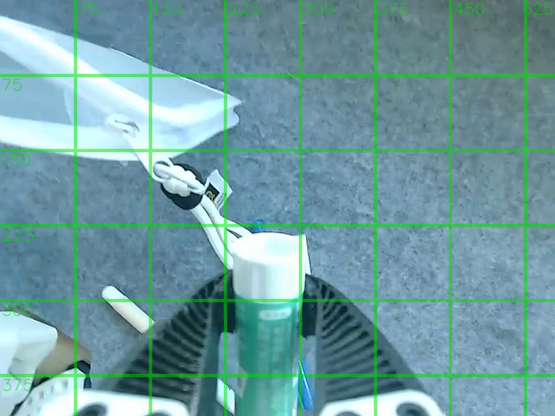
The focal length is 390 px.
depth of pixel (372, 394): 80 mm
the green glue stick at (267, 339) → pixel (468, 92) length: 314 mm
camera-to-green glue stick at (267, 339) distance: 114 mm
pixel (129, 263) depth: 313 mm
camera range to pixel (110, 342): 299 mm
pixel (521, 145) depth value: 332 mm
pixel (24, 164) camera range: 332 mm
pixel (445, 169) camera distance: 327 mm
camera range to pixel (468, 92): 342 mm
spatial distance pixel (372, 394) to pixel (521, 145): 323 mm
